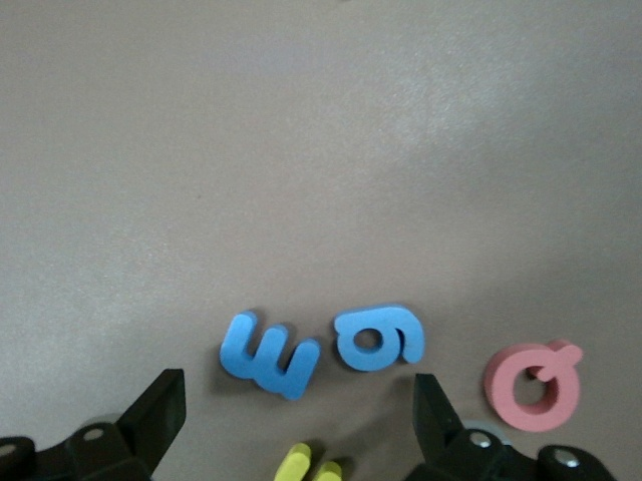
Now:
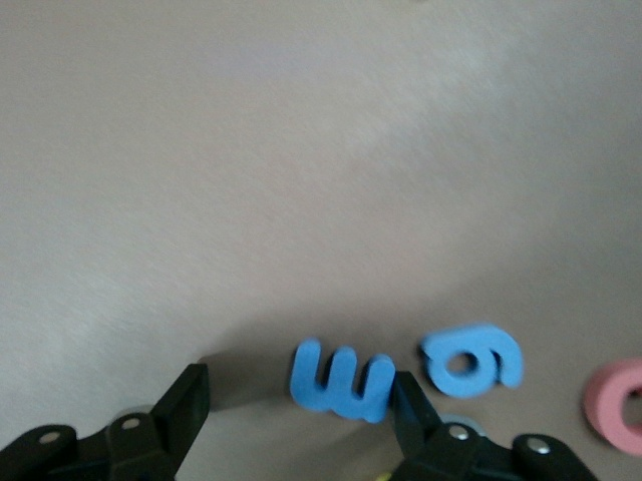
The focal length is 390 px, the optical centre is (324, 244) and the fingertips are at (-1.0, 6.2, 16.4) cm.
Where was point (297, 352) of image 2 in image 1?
[232, 322]
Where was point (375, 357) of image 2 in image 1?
[302, 340]
